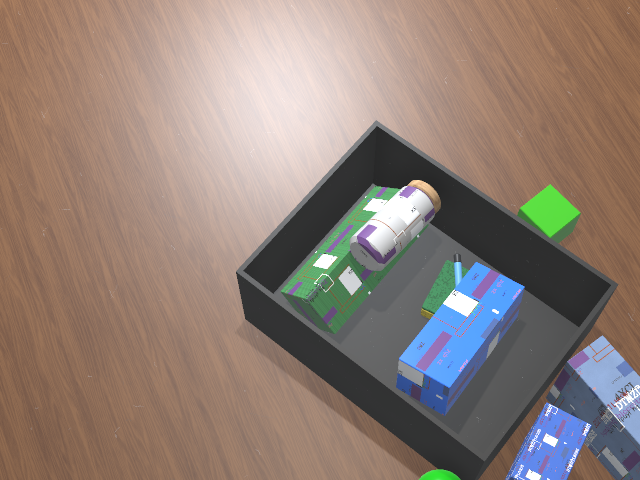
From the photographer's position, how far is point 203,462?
146.8 centimetres

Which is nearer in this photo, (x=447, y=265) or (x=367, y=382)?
(x=367, y=382)

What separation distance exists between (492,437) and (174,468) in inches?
17.30

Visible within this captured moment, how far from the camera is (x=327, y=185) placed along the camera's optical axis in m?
1.48

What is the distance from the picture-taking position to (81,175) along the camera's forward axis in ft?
5.47

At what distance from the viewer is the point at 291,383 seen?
151.6 centimetres

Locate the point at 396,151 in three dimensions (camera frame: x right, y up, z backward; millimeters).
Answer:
(109, 126, -1519)

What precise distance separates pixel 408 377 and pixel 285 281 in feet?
0.91

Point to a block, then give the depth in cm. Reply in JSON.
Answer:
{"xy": [550, 214], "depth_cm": 155.7}

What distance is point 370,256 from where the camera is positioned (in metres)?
1.44

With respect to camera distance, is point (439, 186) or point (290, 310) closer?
point (290, 310)

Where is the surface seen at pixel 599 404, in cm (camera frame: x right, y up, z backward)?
(35.4, -20.8, -135.3)

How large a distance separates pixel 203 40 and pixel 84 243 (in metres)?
0.41

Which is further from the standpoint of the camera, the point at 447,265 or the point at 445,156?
the point at 445,156

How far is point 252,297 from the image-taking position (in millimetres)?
1446

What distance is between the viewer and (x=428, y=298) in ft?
5.03

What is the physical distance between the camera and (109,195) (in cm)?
165.1

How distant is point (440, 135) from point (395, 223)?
0.29 meters
